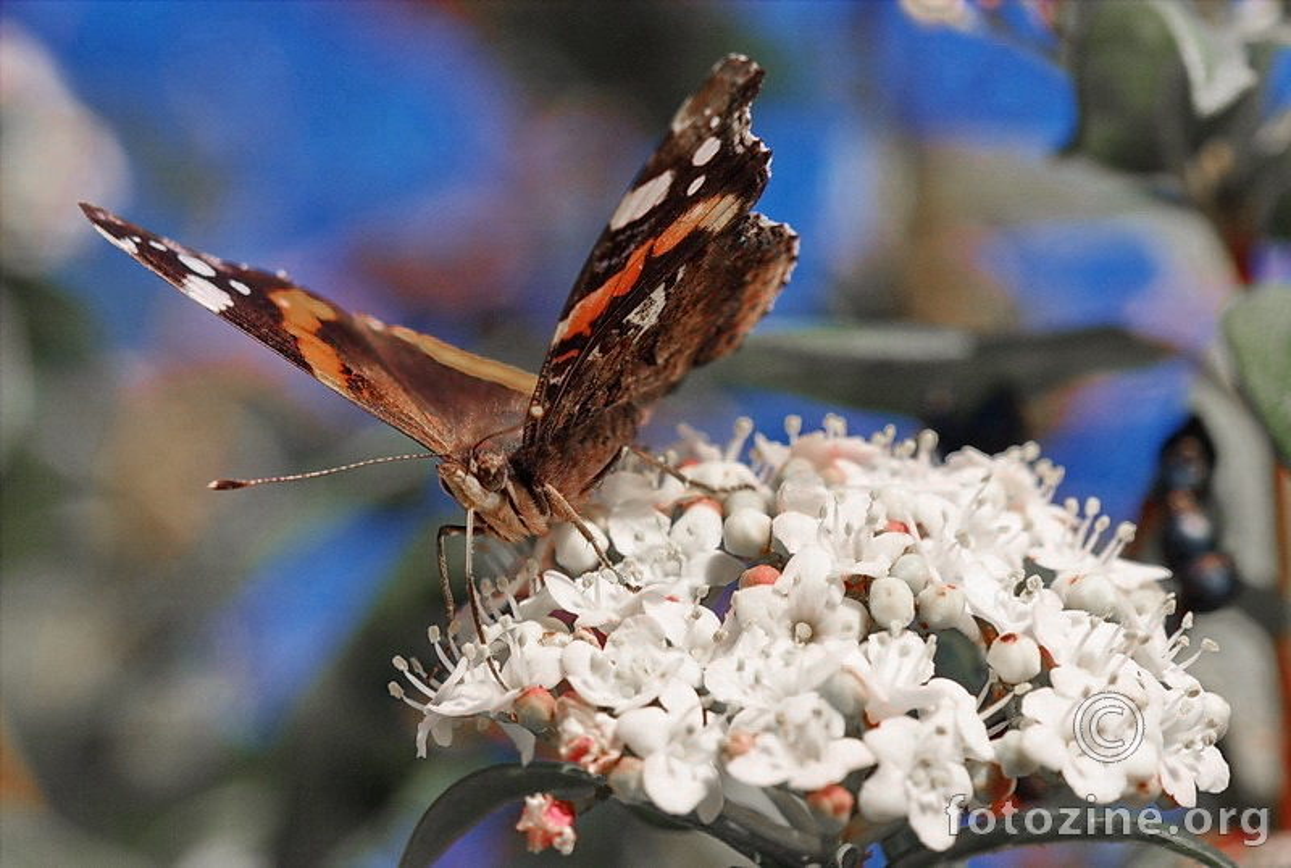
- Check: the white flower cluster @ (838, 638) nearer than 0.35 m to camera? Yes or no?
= yes
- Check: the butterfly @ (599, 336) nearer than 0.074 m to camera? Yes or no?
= no
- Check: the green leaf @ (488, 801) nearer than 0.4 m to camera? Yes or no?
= yes
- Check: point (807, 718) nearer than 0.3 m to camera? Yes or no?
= yes
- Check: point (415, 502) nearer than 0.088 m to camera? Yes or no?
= no
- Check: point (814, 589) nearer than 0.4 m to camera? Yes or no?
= yes
